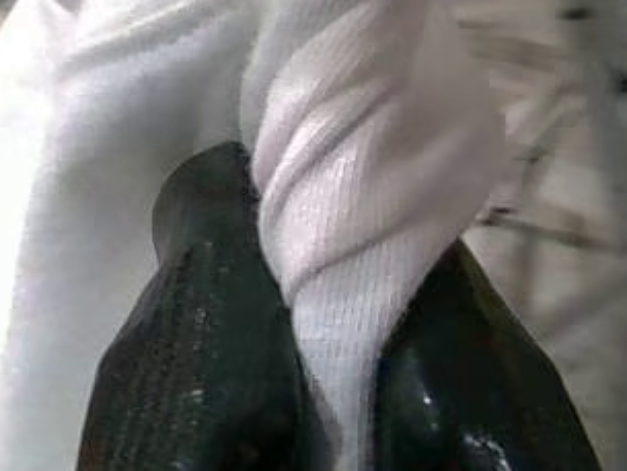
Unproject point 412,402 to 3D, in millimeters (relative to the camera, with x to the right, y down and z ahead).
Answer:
(7, 11, 61)

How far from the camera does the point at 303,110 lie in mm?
64

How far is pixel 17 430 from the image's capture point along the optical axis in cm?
10.7

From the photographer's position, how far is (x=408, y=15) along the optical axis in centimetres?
6.4

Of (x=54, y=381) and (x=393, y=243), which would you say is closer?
(x=393, y=243)

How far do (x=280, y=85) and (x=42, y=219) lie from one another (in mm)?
43

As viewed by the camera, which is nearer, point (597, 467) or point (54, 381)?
point (597, 467)

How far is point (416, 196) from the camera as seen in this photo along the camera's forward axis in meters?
0.065

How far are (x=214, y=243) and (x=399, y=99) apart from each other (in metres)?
0.018

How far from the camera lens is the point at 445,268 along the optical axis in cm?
6.8

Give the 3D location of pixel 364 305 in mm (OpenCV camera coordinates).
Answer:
(4, 5, 63)

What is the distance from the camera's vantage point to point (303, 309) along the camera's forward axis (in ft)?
0.208

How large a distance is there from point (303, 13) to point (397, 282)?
22 mm

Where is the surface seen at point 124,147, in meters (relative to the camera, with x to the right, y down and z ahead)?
(-0.020, -0.009, 0.086)

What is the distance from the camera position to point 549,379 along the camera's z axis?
6.4 cm

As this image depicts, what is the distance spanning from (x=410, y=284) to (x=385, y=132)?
12 mm

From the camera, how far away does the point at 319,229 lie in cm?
6.3

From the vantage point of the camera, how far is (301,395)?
0.062 meters

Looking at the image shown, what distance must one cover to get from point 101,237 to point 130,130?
0.016 m
